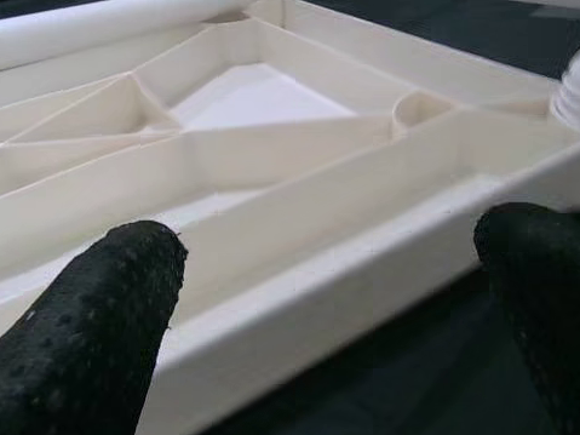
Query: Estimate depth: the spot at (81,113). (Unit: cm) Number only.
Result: 27.8
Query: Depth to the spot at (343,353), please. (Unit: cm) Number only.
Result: 16.3
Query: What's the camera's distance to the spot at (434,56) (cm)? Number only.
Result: 27.3
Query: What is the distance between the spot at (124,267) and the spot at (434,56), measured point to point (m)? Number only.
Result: 0.246
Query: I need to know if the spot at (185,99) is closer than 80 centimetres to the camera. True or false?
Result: True.
